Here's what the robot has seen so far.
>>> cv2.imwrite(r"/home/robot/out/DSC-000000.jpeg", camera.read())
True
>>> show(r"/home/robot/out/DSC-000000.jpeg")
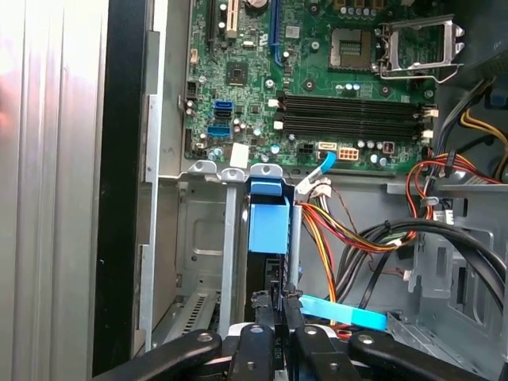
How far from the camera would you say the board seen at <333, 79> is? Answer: about 12.2 inches
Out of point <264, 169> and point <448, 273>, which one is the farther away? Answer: point <448, 273>
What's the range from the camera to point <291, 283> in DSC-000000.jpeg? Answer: about 7.0 inches
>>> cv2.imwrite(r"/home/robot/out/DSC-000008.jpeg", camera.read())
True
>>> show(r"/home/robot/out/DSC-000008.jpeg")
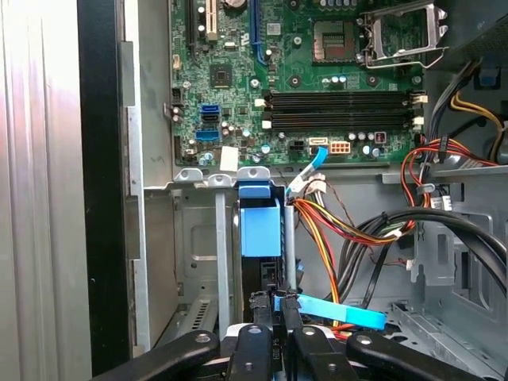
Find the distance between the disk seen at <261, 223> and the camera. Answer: about 6.6 inches
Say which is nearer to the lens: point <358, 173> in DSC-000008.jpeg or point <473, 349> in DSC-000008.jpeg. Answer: point <473, 349> in DSC-000008.jpeg
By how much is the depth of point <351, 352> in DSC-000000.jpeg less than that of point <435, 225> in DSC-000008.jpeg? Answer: 6.3 inches
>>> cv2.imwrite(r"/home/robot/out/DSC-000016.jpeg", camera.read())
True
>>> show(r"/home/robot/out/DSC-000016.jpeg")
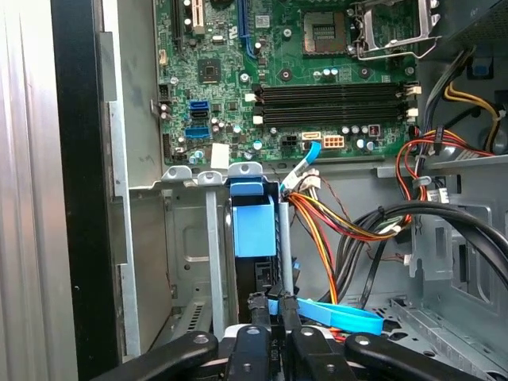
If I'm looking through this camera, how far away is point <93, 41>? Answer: about 5.4 inches
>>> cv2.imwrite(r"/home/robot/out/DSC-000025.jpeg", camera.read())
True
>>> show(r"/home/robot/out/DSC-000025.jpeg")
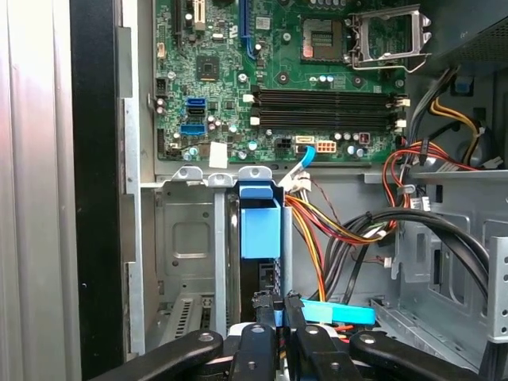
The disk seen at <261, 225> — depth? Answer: about 6.5 inches
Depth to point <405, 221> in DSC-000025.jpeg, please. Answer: about 11.0 inches
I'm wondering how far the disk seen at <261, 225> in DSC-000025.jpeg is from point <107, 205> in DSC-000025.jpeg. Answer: about 2.9 inches
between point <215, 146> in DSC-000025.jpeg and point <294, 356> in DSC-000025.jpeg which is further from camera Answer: point <215, 146> in DSC-000025.jpeg
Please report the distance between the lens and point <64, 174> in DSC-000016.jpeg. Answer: about 5.5 inches
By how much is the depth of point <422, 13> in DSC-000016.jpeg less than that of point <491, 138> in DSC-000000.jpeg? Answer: 1.7 inches
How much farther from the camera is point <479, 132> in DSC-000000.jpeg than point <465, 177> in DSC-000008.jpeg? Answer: 2.7 inches
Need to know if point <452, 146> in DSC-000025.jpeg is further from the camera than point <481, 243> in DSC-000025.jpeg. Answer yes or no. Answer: yes
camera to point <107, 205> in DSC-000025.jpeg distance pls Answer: about 5.5 inches
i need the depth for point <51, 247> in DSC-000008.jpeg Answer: about 12.9 inches
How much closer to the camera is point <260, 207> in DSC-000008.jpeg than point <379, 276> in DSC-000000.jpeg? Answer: 6.3 inches
